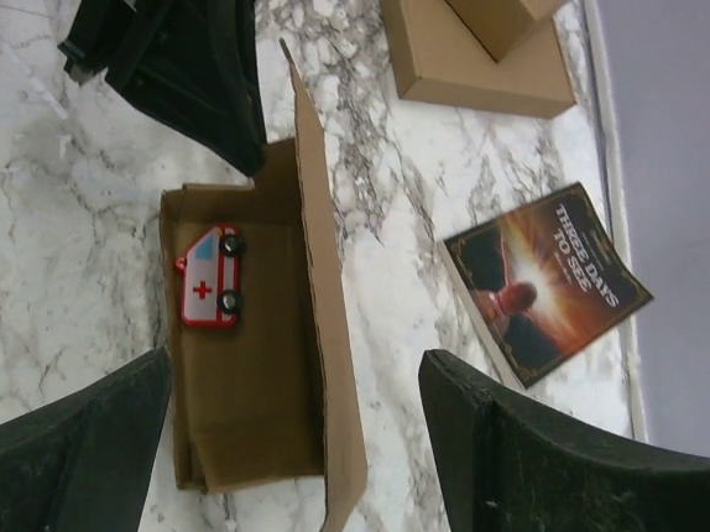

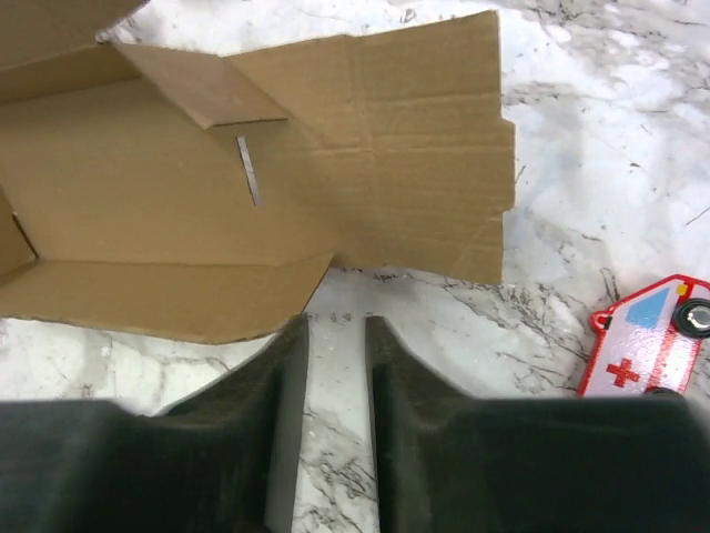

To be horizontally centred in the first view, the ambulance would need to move right.
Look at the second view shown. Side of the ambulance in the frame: right.
